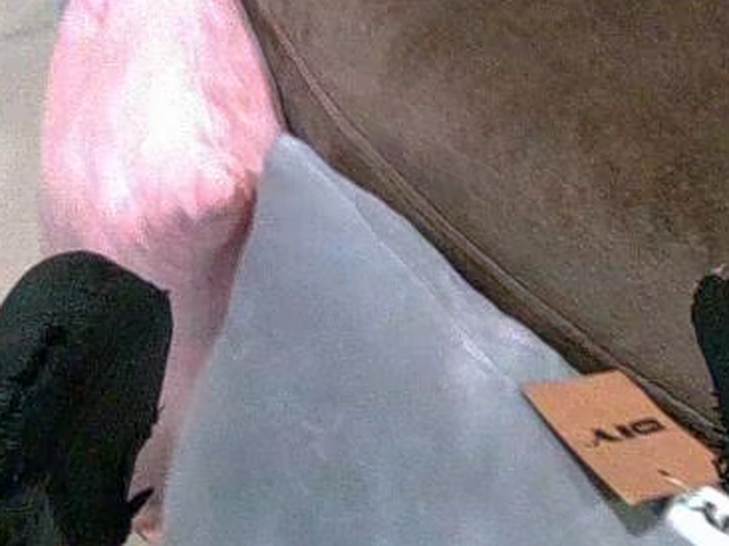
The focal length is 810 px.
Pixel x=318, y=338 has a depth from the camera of 26.0 cm.
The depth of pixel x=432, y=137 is 26.7 cm.
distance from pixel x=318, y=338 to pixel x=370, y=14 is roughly 12.6 cm
